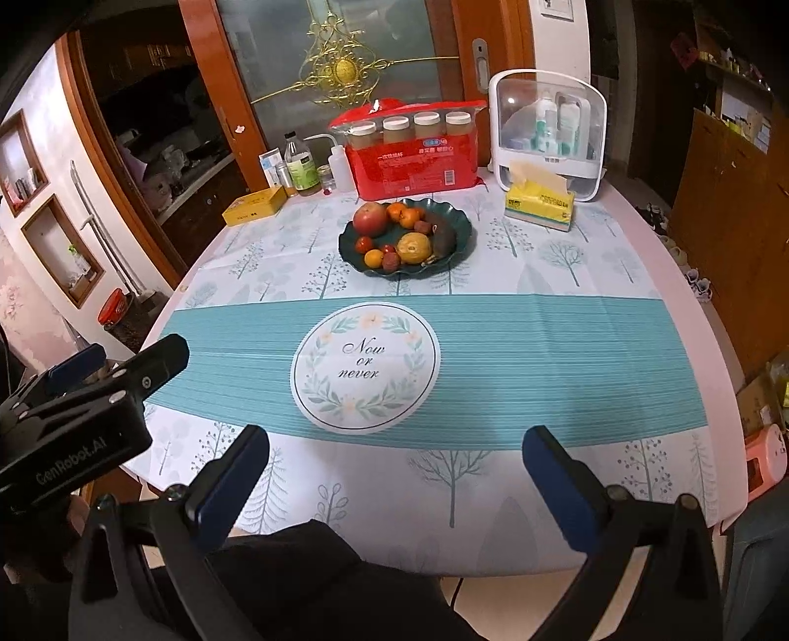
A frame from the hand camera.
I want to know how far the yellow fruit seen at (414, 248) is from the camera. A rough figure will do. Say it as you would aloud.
Four hundred forty-nine millimetres.
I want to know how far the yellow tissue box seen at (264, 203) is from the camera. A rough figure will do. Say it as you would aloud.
Seven hundred four millimetres.
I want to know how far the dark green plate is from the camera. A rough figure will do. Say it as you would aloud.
Five hundred twenty-eight millimetres.
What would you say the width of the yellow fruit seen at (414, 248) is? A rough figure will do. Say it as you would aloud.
Fifty-four millimetres.
